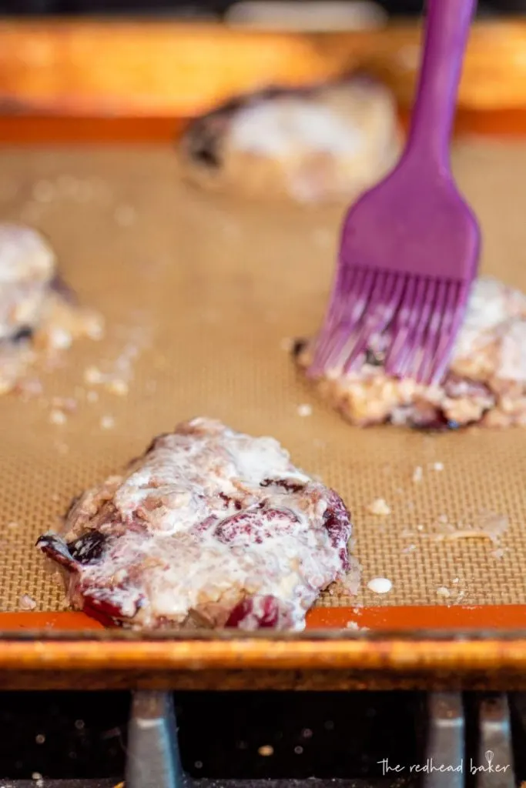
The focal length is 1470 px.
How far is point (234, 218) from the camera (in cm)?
50.7
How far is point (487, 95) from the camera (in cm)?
55.5
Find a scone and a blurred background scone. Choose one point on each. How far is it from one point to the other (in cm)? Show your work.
Scone: pixel (202, 536), depth: about 36.4 cm
Blurred background scone: pixel (296, 141), depth: about 51.6 cm
Offset across the image: about 12.7 cm
Depth offset = 51.6 - 36.4 = 15.2 cm
Distance = sqrt(offset across the image^2 + depth offset^2) = sqrt(12.7^2 + 15.2^2) = 19.8 cm
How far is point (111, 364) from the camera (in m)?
0.440
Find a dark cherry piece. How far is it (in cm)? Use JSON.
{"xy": [249, 612], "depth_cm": 34.4}
